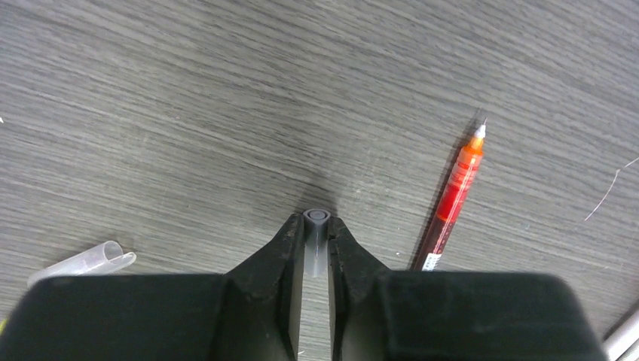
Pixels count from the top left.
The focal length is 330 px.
Input: In this picture, how far from the camera is the grey cap at pixel (317, 216)?
Output: The distance from the camera to the grey cap at pixel (317, 216) comes out to 5.6 inches.
Input: Say how much deeper the red pen at pixel (457, 196) sits than pixel (36, 337).
Output: The depth of the red pen at pixel (457, 196) exceeds that of pixel (36, 337) by 4.4 inches.
Input: Estimate the extra distance from the camera to pixel (350, 198) compared with pixel (274, 18).
Output: Compared with pixel (274, 18), pixel (350, 198) is farther from the lens by 1.3 inches.
Input: Could you figure out which of the table at pixel (188, 113) and pixel (545, 185) is farther away?
Output: Of the table at pixel (188, 113) and pixel (545, 185), the one with the larger depth is pixel (545, 185).
Input: Can you tell how far pixel (489, 117) is from the camera?
Output: Pixel (489, 117) appears at a camera distance of 5.3 inches.
Input: Distance of pixel (515, 108) from the lens?
Output: Measured from the camera, pixel (515, 108) is 5.3 inches away.
Input: Pixel (86, 39) is how far from the camera?
Output: The distance between the lens and pixel (86, 39) is 4.3 inches.
